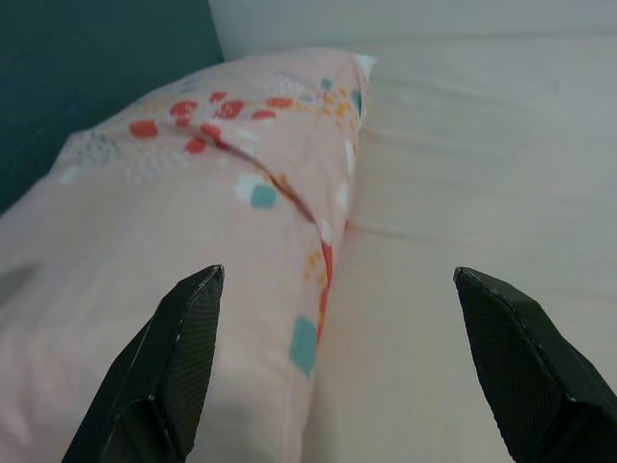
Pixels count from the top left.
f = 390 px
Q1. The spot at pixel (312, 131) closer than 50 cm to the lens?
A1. Yes

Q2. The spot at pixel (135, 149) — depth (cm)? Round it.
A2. 38

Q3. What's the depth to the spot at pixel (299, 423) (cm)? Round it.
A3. 21

